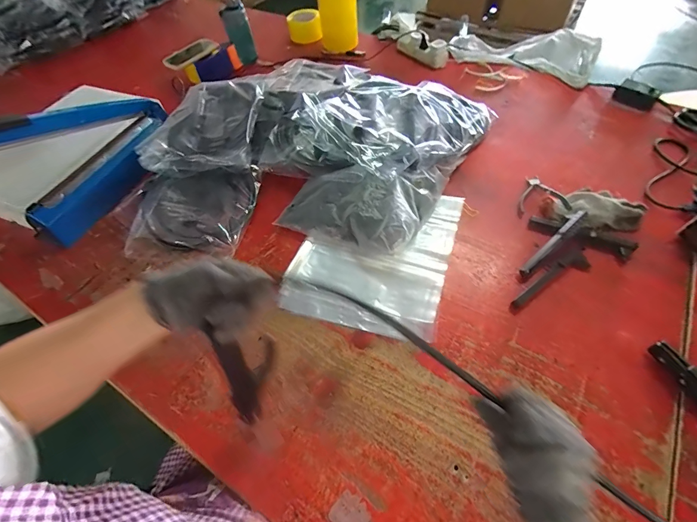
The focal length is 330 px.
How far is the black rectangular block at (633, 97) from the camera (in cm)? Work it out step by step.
Opposite edges: (615, 87), (655, 102)
Real size ≈ 11.1 cm
Size in pixels = sqrt((655 - 615)^2 + (102 - 87)^2) = 43 px
Distance from the camera = focal length * real size / size in pixels = 330 * 11.1 / 43 = 85.2 cm
